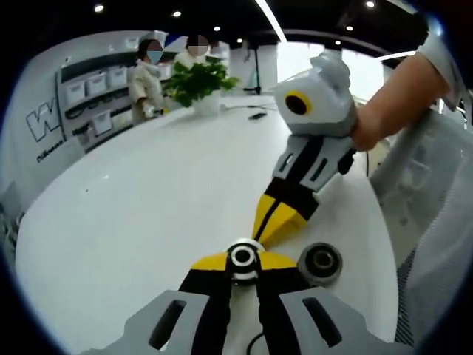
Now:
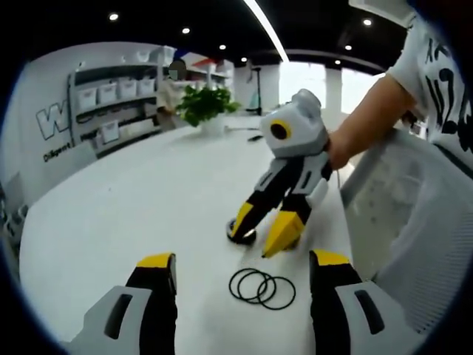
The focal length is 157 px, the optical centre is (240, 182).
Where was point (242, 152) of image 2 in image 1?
[242, 132]
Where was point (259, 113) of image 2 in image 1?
[258, 92]
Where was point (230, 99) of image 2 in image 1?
[226, 75]
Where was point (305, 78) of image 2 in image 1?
[304, 58]
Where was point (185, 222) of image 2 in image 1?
[166, 240]
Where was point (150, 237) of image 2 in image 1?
[123, 263]
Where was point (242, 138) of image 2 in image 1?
[242, 117]
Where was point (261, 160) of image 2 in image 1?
[266, 142]
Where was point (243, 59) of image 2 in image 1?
[239, 40]
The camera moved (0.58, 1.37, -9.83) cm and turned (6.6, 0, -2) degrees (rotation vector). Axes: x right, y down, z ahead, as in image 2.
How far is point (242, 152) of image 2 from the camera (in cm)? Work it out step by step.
In image 1: (242, 132)
Lens distortion: small
Without the rotation = (242, 132) rotated by (-6.6, 0, 2) degrees = (243, 151)
Shift in x = 243 - 242 = 1 px, too small to triangulate
Estimated depth ≈ 56.9 cm
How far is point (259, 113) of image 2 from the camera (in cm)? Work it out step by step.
In image 1: (258, 92)
Lens distortion: too large to triangulate
Estimated depth ≈ 207.1 cm
